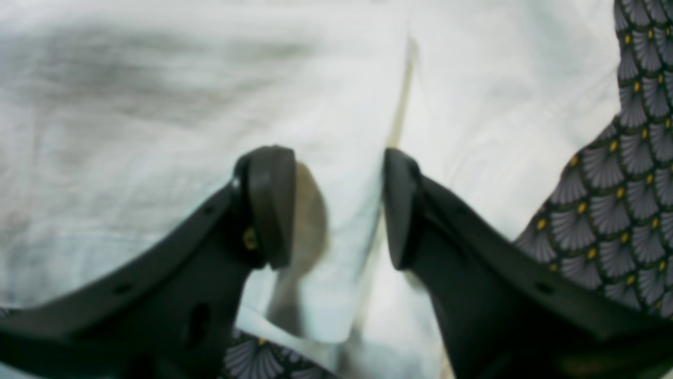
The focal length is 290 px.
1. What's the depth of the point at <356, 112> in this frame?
Around 13.5 centimetres.
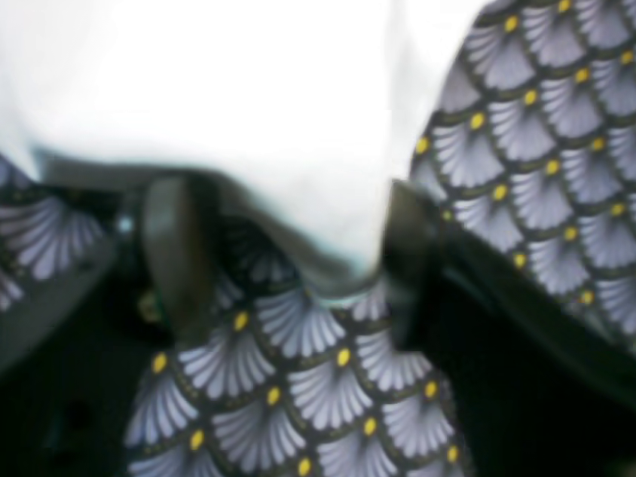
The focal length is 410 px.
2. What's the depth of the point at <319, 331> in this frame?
Around 14.2 centimetres.
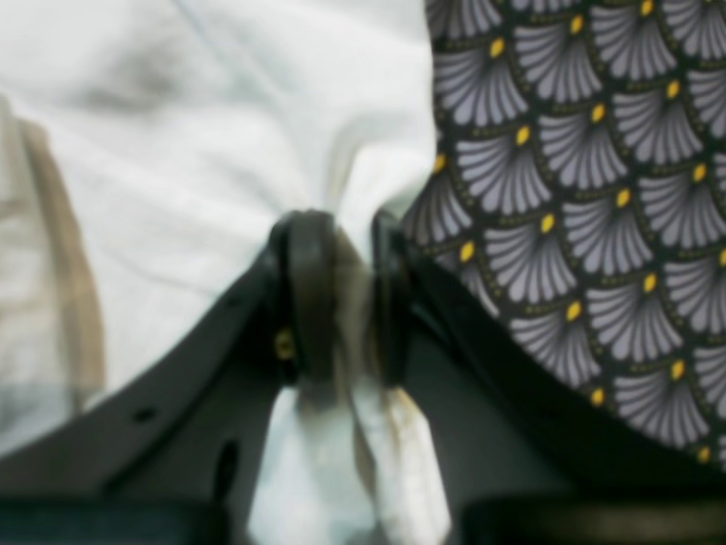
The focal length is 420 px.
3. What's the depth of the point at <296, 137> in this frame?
Around 10.9 centimetres.
